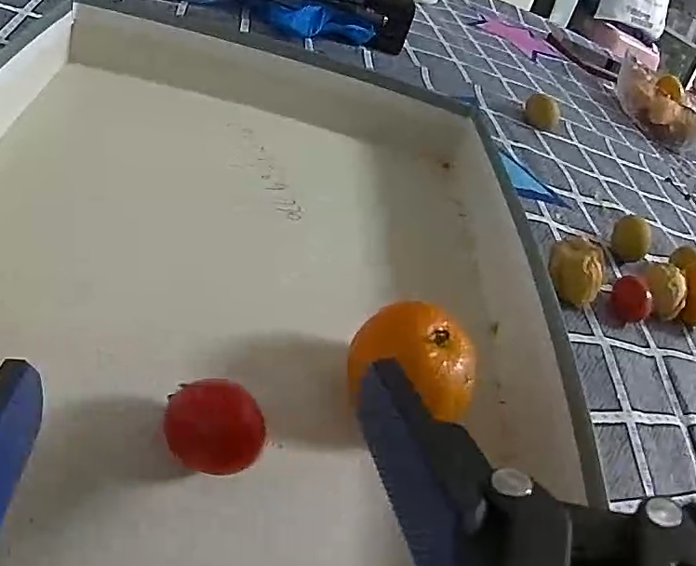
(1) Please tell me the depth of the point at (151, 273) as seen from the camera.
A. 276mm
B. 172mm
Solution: B
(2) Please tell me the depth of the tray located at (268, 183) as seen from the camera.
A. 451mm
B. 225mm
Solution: B
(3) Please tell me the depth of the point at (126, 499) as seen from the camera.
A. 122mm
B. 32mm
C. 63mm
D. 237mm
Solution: A
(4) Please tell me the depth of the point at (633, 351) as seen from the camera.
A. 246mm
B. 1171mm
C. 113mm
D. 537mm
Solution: A
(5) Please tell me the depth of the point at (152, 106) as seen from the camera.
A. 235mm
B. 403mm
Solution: A
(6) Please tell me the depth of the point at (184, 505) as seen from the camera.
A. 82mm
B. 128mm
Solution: B
